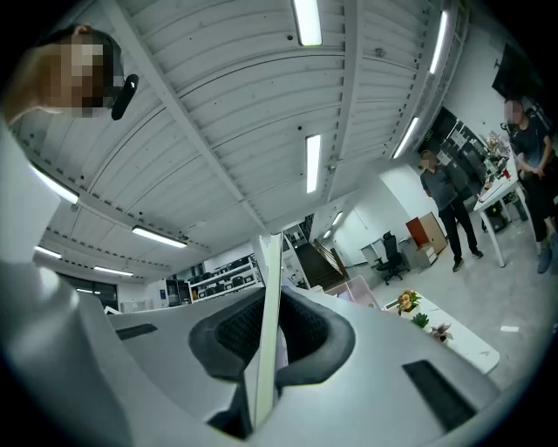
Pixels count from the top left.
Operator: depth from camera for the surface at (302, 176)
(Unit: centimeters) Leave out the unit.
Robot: 267.5
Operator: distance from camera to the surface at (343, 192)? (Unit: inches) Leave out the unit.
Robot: 155.0
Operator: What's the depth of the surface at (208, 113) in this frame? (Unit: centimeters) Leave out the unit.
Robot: 111.1
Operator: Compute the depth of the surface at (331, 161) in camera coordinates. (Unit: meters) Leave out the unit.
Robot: 2.439
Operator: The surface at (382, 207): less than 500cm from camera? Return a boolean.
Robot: true
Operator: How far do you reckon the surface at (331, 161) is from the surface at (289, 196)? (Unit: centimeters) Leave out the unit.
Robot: 126.1
